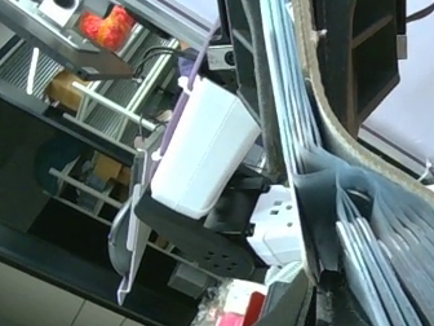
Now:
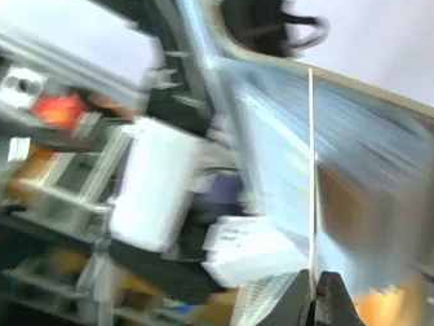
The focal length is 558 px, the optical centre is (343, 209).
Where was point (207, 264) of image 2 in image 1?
[252, 239]
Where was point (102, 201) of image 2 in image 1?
[147, 113]
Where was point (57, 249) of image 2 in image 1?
[101, 155]
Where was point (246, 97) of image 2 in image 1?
moved
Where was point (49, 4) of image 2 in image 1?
out of view
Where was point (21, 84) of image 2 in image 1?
out of view
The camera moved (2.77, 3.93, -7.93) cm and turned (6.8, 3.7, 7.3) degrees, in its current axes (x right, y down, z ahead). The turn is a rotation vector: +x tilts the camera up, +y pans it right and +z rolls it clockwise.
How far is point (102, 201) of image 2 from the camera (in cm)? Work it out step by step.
Match in image 1: (147, 113)
Lens distortion: small
Without the rotation = (147, 113) rotated by (-6.8, -3.7, -7.3) degrees = (101, 207)
Disparity in y = 207 - 201 = 6 px, too small to triangulate
Depth ≈ 436.5 cm
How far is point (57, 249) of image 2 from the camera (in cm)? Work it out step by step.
Match in image 1: (101, 155)
Lens distortion: small
Without the rotation = (101, 155) rotated by (-6.8, -3.7, -7.3) degrees = (56, 255)
Disparity in y = 255 - 249 = 6 px, too small to triangulate
Depth ≈ 455.7 cm
